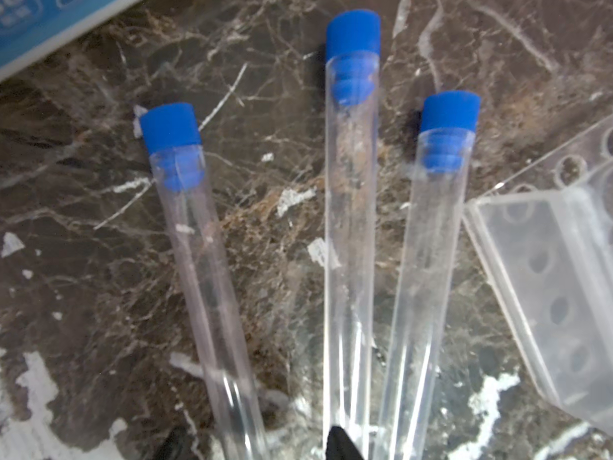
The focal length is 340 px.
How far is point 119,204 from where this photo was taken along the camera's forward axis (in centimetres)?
9.7

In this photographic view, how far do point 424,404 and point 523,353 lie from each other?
0.040 metres

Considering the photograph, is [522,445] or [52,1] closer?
[52,1]

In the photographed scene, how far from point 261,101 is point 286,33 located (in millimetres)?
21

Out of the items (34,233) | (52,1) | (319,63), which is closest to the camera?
(52,1)

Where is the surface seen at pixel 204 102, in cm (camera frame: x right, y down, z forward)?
(-3.2, -3.6, 10.3)

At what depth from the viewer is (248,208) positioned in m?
0.107

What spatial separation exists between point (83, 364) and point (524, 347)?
14.7cm

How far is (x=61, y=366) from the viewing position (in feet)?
0.304

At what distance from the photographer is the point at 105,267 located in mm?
96

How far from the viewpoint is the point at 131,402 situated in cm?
9.8

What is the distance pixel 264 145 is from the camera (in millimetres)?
108

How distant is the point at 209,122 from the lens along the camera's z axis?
0.339 feet

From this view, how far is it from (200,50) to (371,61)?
0.050 metres

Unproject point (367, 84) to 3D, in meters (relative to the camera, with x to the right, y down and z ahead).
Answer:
(0.016, -0.039, 0.103)

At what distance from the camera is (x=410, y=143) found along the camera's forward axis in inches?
4.75

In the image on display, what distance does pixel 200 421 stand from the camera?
104mm

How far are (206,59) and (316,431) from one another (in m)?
0.119

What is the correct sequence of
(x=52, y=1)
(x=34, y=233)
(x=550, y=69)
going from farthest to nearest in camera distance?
(x=550, y=69), (x=34, y=233), (x=52, y=1)

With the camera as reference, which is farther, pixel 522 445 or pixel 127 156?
pixel 522 445

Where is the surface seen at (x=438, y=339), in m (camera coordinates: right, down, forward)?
(0.045, 0.036, 0.124)

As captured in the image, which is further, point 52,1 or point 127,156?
point 127,156

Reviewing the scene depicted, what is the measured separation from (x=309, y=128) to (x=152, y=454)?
0.111 m
